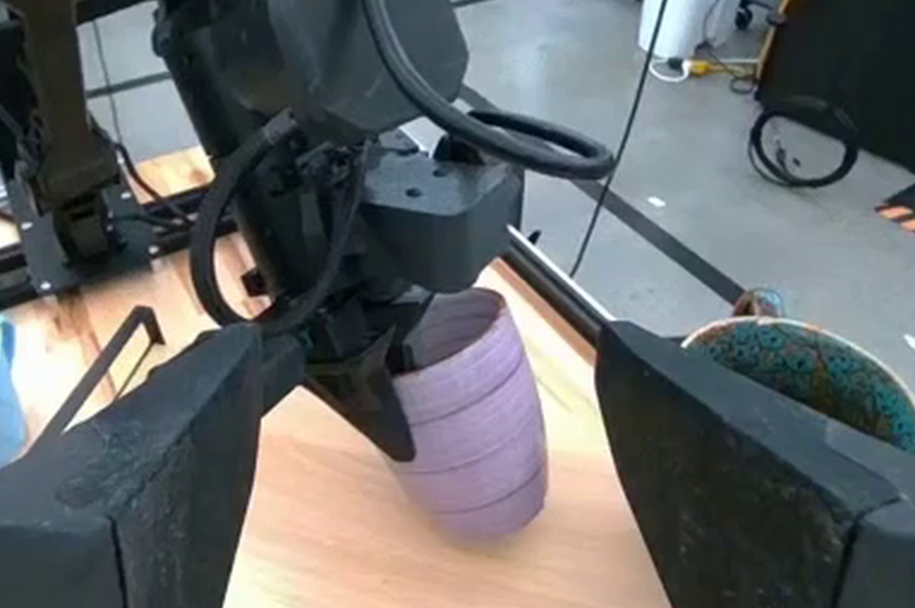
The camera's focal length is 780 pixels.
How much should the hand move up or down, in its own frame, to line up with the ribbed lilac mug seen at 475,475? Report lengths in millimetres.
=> Go 179 millimetres down.
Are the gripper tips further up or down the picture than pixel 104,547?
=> The gripper tips are further up in the picture.
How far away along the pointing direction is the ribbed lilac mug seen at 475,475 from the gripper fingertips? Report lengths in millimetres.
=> The ribbed lilac mug seen at 475,475: 195 millimetres.
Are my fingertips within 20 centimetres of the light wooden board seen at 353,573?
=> No.
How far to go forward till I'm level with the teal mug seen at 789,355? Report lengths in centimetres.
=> It's 22.2 centimetres.
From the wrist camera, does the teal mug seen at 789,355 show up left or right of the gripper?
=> Right, judging by the image.
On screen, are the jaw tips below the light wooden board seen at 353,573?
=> No.
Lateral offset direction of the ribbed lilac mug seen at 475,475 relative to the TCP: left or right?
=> Right for the ribbed lilac mug seen at 475,475.
